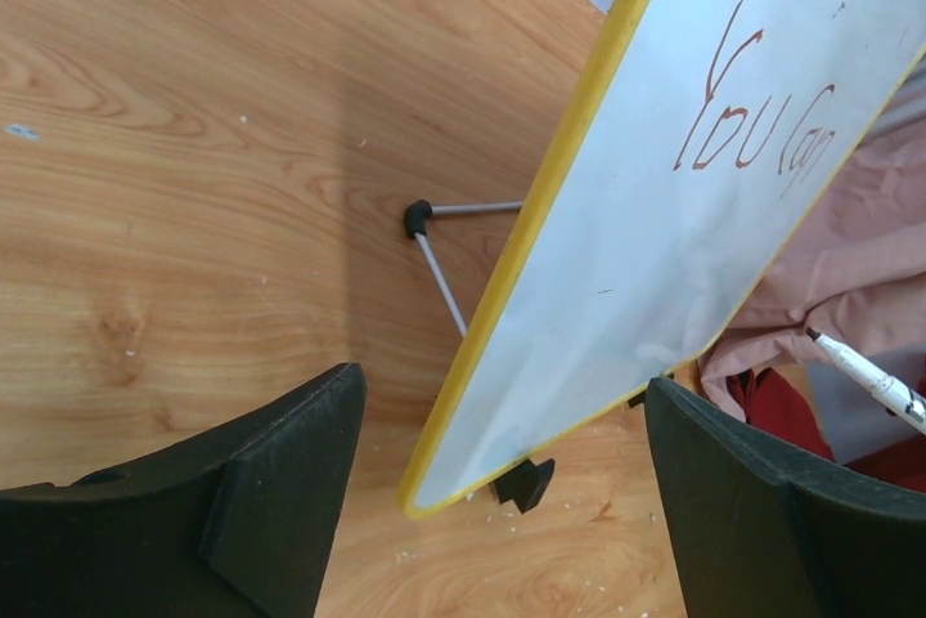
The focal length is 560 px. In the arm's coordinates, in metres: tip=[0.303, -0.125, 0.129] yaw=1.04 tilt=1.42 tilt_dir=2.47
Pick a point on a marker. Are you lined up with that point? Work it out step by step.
Marker: pixel (890, 392)
Spot straight below the gripper: (301, 457)
Error right in the image ≈ 0.134 m
Error up in the image ≈ 0.017 m
Image right, in the arm's axes = (cos(yaw), sin(yaw)) = (cos(1.04), sin(1.04)) = (0.506, 0.862)
Image up, in the arm's axes = (-sin(yaw), cos(yaw)) = (-0.862, 0.506)
Move = error right × image right + error up × image up = 0.134 × (0.506, 0.862) + 0.017 × (-0.862, 0.506) = (0.053, 0.124) m
Target = tip + move = (0.303, -0.125) + (0.053, 0.124) = (0.356, -0.001) m
Distance to move = √(0.053² + 0.124²) = 0.135 m
Lined up (within 0.02 m)? 0.135 ≥ 0.02, so no
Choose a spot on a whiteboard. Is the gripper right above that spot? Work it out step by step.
Whiteboard: pixel (735, 90)
Spot straight below the gripper: (301, 457)
Error right in the image ≈ 0.048 m
Error up in the image ≈ 0.104 m
Image right, in the arm's axes = (cos(yaw), sin(yaw)) = (cos(1.04), sin(1.04)) = (0.506, 0.862)
Image up, in the arm's axes = (-sin(yaw), cos(yaw)) = (-0.862, 0.506)
Move = error right × image right + error up × image up = 0.048 × (0.506, 0.862) + 0.104 × (-0.862, 0.506) = (-0.065, 0.094) m
Target = tip + move = (0.303, -0.125) + (-0.065, 0.094) = (0.238, -0.031) m
Distance to move = √((-0.065)² + 0.094²) = 0.114 m
Lined up (within 0.02 m)? 0.114 ≥ 0.02, so no
